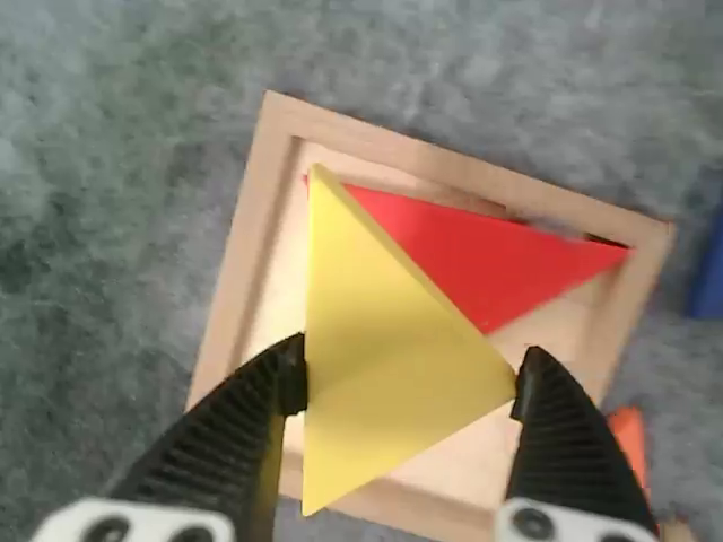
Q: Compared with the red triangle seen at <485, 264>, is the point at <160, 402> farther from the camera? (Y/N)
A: Y.
